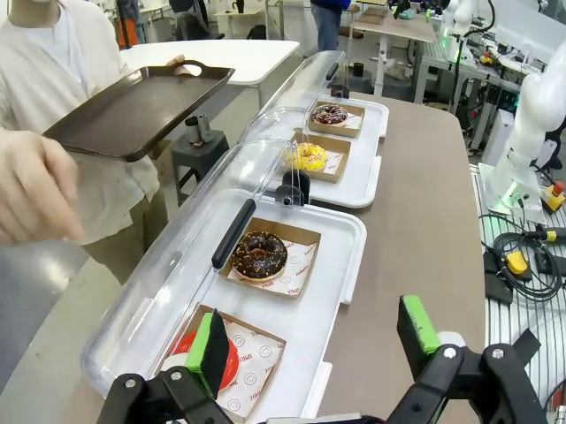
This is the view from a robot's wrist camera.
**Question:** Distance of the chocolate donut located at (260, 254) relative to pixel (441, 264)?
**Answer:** 12.8 in

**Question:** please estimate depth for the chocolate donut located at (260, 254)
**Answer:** 20.4 in

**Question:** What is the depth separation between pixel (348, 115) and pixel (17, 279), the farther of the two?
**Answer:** 24.4 in

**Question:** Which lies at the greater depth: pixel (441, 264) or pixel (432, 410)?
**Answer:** Pixel (441, 264)

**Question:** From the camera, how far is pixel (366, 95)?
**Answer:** 37.8 in

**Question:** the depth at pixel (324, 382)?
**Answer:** 15.0 in

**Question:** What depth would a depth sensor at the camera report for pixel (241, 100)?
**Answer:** 107.4 in

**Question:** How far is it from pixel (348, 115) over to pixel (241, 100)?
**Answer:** 82.2 in

